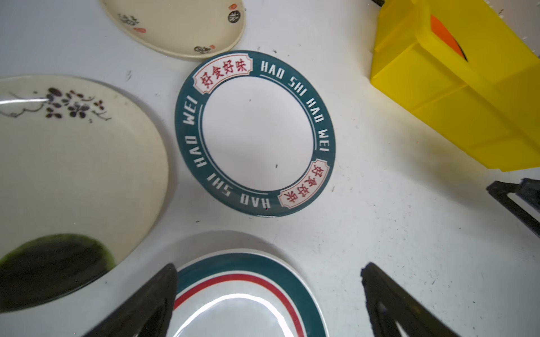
**Question:** What's the planar correction from the current tool axis to the HAO SHI HAO WEI plate @ 256,138?
**Answer:** Shift it 0.014 m left and 0.015 m up.

**Question:** Report fingertip-to-cream plate @ 184,28 range.
**Answer:** The gap is 0.251 m.

**Question:** Looking down the gripper's axis, how far ahead of the tips is the HAO SHI HAO WEI plate @ 256,138?
**Answer:** About 0.144 m, forward only.

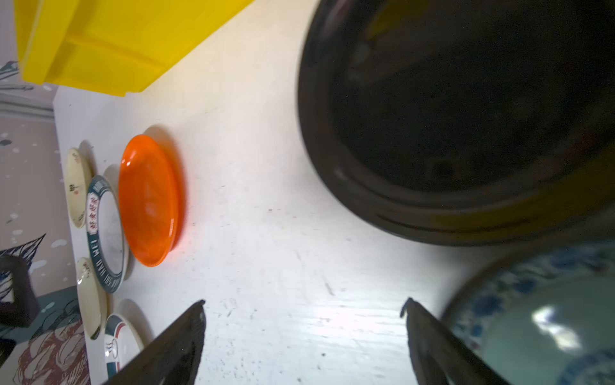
**Question:** What's the planar correction from the current tool axis to the round teal-patterned plate @ 532,314?
**Answer:** Shift it 0.101 m right and 0.002 m down.

